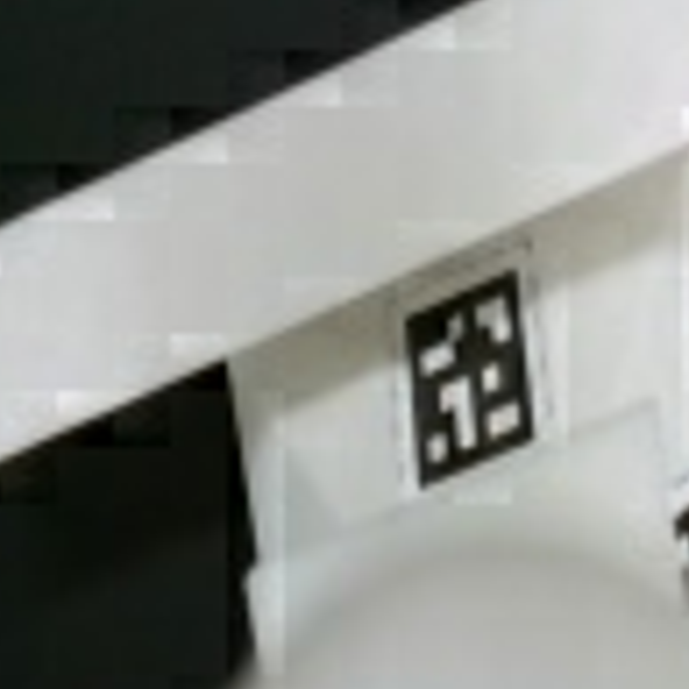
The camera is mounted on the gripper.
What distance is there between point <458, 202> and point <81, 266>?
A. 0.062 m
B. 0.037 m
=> A
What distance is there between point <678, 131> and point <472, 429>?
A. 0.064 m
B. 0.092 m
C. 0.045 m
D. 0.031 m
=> C
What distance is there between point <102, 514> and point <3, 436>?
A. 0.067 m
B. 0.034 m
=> B
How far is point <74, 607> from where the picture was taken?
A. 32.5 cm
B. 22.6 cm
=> B
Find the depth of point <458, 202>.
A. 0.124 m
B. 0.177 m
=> B
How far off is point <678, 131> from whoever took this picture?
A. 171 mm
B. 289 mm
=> A
